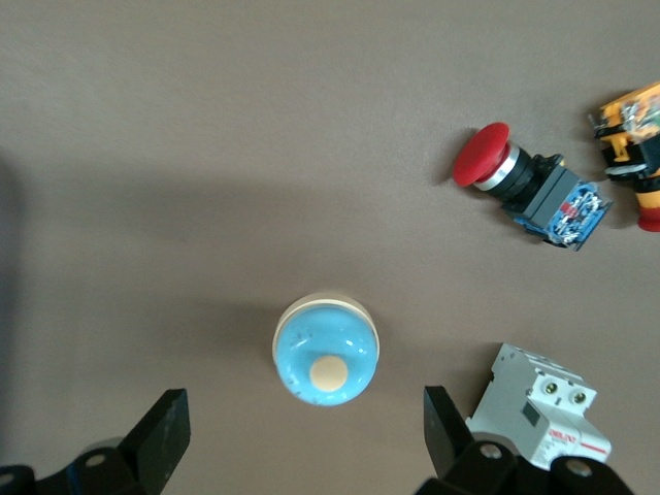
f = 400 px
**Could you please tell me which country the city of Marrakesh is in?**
Morocco

**What is the distance between the blue bell at (x=327, y=352) and the red push button at (x=526, y=180), measured point to point, in centimeters? Digits only.**
13.7

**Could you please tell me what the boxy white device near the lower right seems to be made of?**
It seems to be made mostly of hard plastic, with metal screws.

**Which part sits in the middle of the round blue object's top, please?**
A cream-coloured round button

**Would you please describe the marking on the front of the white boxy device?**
Red printed lettering

**What's the distance from my viewpoint to the surface at (x=109, y=391), in centimeters? Digits only.**
25.3

